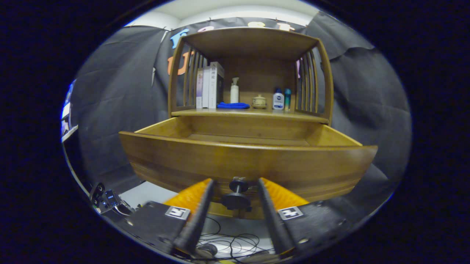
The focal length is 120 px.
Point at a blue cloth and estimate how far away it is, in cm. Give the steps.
Pixel: (237, 105)
Edge pixels: (217, 105), (249, 106)
Span in pixels = √((249 − 217)² + (106 − 105)²) = 32 px
True span ≈ 14.7 cm
Distance from the camera = focal length × true span / span in pixels = 120 × 14.7 / 32 = 55.1 cm
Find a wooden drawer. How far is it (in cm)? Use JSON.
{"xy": [191, 149], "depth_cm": 13.2}
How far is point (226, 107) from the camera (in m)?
0.52
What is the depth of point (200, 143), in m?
0.13
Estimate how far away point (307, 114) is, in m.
0.41
